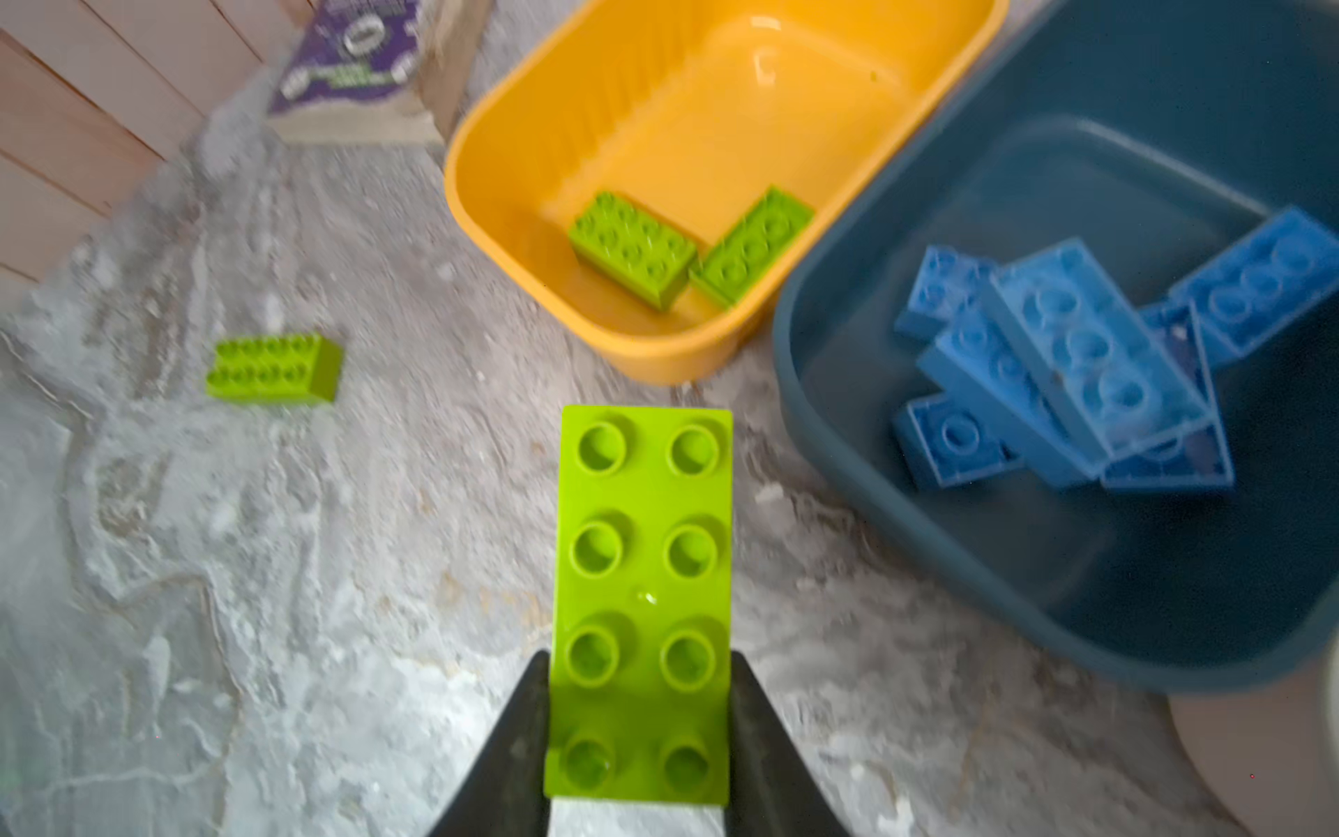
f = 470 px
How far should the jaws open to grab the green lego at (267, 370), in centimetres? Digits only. 3.5
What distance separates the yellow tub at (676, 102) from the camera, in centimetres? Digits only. 28.5
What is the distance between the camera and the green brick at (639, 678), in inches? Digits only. 3.1
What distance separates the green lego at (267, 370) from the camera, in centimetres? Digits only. 24.8
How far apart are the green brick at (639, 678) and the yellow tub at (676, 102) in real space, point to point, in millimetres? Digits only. 300
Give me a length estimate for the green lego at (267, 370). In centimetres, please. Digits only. 6.7
